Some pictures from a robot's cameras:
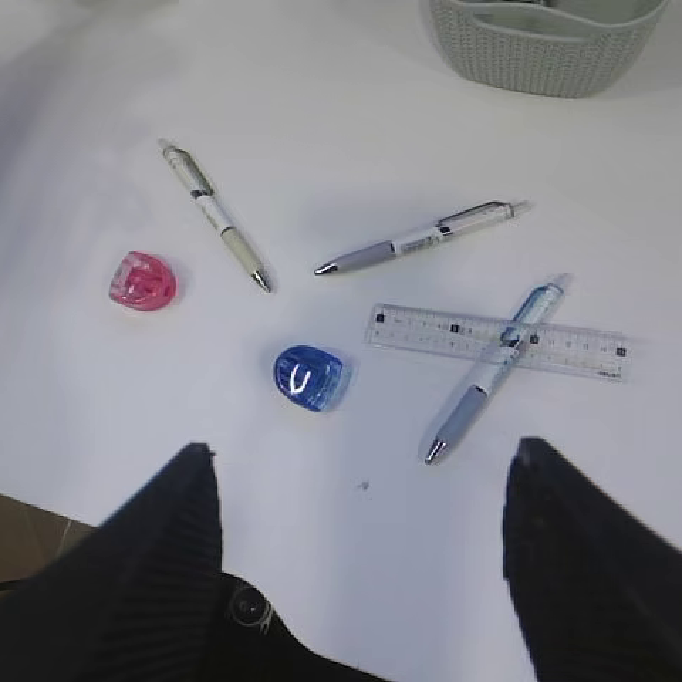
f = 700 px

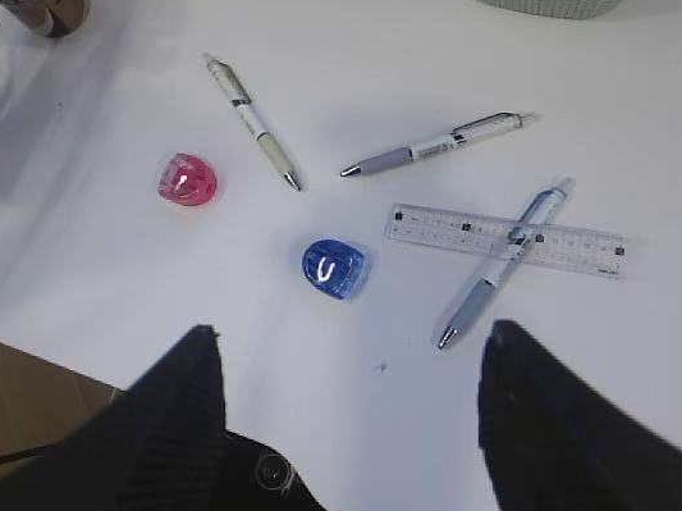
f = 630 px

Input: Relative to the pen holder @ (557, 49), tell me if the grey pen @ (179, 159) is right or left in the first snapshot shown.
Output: left
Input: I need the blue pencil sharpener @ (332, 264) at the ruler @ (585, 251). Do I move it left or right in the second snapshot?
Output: right
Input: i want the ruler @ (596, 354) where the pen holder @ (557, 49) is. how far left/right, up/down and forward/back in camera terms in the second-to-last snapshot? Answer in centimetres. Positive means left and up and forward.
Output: (2.5, 18.5, -0.3)
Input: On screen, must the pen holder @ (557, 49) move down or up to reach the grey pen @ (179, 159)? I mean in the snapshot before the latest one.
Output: down
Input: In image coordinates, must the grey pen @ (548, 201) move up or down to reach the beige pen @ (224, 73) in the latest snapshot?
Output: up
